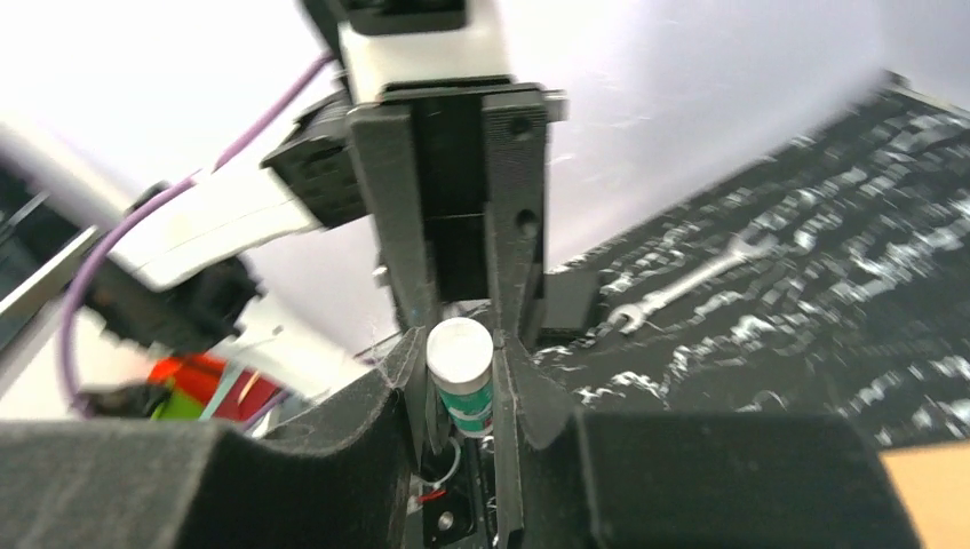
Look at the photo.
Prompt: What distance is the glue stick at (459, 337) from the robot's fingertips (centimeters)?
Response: about 0.6 centimetres

